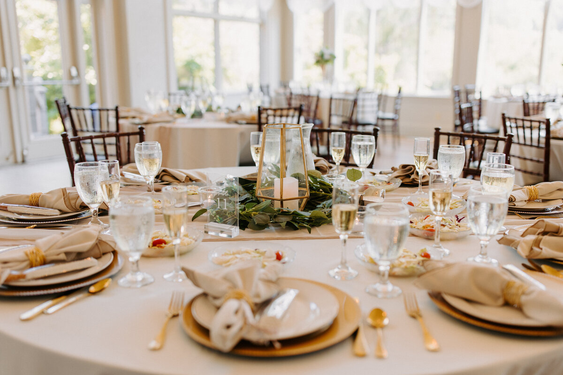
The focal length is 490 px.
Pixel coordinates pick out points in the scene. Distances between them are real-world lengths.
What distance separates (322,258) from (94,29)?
6557 millimetres

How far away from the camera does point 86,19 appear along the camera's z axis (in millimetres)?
6605

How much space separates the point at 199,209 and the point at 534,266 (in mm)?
918

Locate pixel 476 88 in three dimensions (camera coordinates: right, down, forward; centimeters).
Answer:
(324, -164, 814)

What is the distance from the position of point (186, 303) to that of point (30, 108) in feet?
20.5

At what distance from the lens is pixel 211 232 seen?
52.3 inches

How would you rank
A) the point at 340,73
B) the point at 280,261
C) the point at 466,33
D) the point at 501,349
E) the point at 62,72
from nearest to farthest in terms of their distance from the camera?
the point at 501,349
the point at 280,261
the point at 62,72
the point at 466,33
the point at 340,73

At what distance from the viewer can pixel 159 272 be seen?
106 cm

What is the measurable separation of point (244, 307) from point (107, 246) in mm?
482

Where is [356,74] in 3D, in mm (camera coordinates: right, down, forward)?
(1444, -2186, 9477)

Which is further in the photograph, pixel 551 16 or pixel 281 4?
pixel 281 4

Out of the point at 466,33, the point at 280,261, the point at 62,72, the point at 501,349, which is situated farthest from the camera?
the point at 466,33

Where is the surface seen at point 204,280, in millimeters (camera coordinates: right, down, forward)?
(-134, 161, 851)

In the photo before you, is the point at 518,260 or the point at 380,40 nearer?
the point at 518,260

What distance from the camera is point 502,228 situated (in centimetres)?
134

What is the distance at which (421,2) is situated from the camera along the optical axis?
8438 millimetres

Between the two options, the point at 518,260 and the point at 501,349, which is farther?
the point at 518,260

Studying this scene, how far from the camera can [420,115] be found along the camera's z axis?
8.70 metres

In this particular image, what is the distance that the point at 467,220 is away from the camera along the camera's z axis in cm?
141

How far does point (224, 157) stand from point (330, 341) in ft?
10.5

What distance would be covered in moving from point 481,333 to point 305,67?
9.49m

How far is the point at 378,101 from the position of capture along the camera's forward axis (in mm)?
7160

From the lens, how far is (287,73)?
393 inches
